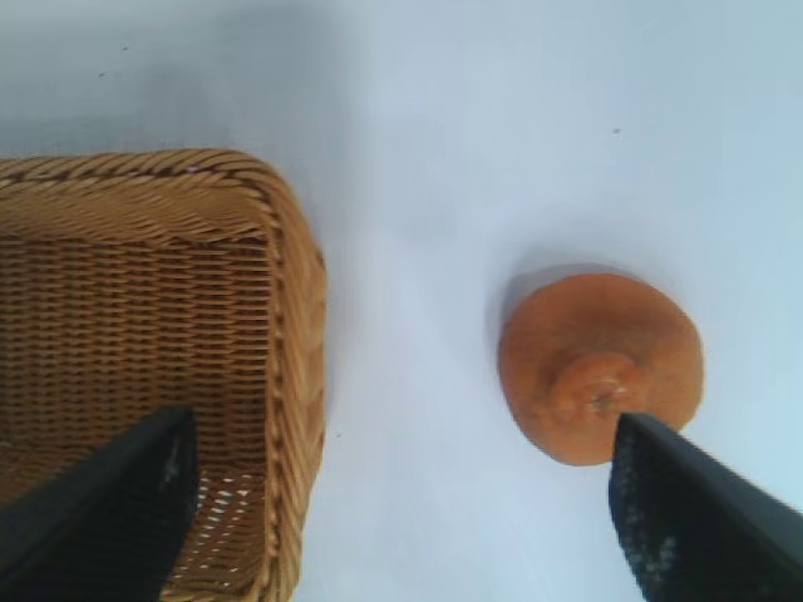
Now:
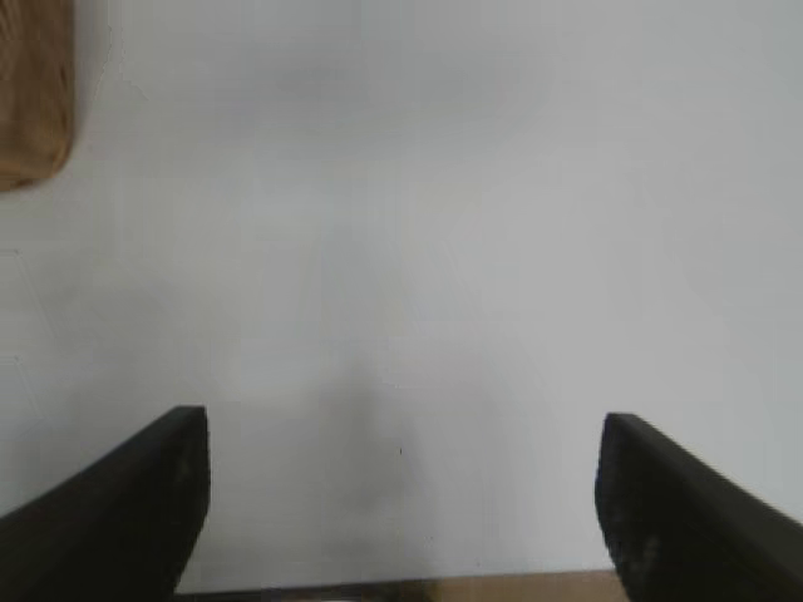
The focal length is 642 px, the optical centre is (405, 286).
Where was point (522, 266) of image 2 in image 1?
out of view
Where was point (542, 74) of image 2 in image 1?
out of view
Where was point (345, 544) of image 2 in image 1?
out of view
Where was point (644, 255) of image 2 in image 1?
out of view
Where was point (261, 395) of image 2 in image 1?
out of view
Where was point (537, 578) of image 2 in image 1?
out of view
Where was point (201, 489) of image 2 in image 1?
on the gripper
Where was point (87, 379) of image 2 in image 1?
out of view
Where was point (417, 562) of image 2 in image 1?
out of view
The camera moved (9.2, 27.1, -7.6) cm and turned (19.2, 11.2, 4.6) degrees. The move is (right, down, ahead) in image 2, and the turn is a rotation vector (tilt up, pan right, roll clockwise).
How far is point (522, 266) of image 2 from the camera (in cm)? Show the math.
Match in image 1: out of view, so can't triangulate
Depth ≈ 32.8 cm
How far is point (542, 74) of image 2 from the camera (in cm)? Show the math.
Match in image 1: out of view, so can't triangulate
Depth ≈ 35.7 cm
